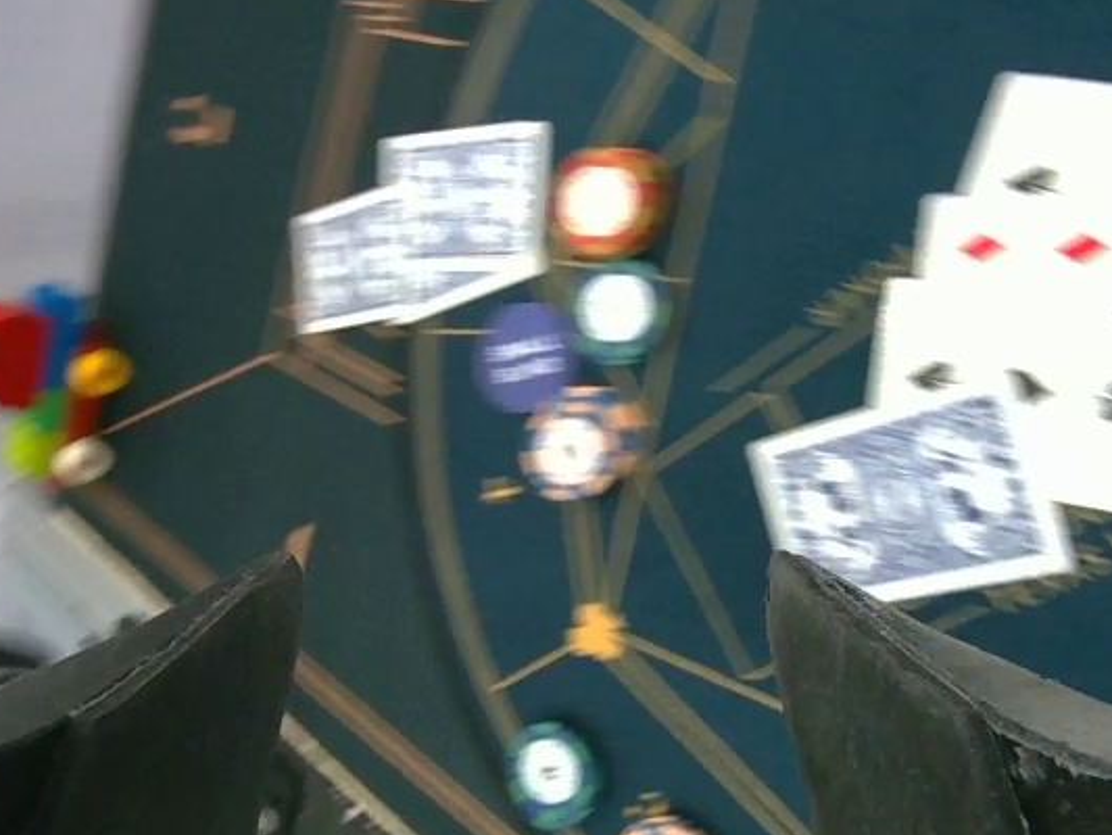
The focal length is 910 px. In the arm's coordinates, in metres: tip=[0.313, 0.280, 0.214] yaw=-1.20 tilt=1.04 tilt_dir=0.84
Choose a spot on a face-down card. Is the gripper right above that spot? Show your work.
Face-down card: at (914, 493)
Where the gripper would land: (886, 571)
Gap right in the image ≈ 0.010 m
Gap up in the image ≈ 0.026 m
Image right, in the arm's axes = (cos(yaw), sin(yaw)) = (cos(-1.20), sin(-1.20)) = (0.362, -0.932)
Image up, in the arm's axes = (-sin(yaw), cos(yaw)) = (0.932, 0.362)
Move = gap right * image right + gap up * image up = 0.010 * (0.362, -0.932) + 0.026 * (0.932, 0.362) = (0.028, 0.000) m
New position = tip + move = (0.313, 0.280) + (0.028, 0.000) = (0.341, 0.280) m
Length of the move = sqrt(0.028^2 + 0.000^2) = 0.028 m
Lined up (within 0.02 m)? 0.028 >= 0.02, so no
